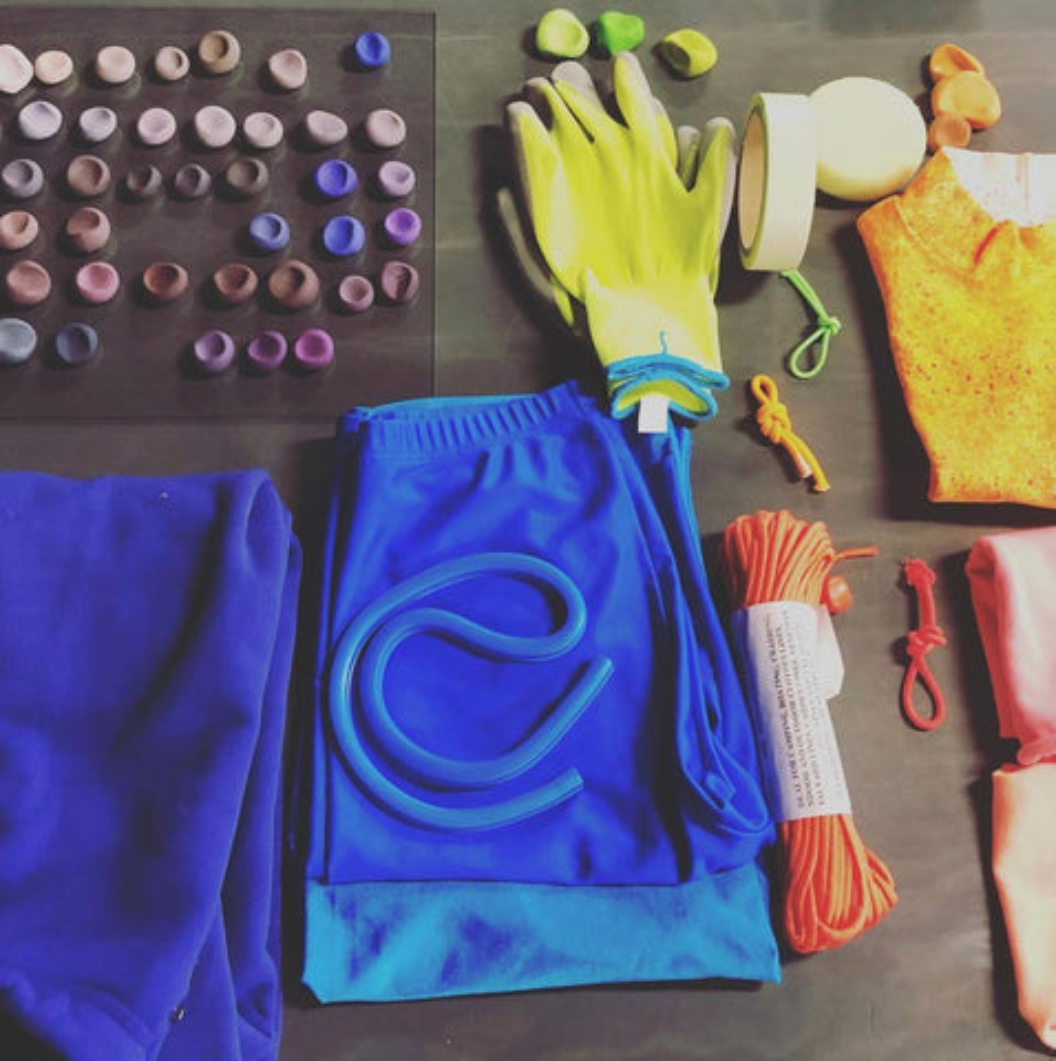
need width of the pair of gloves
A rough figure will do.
143 mm
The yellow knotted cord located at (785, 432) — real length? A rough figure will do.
87 mm
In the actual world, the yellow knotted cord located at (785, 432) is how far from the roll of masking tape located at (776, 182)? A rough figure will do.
160 mm
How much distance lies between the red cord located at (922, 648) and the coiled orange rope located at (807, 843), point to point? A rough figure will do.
162 mm
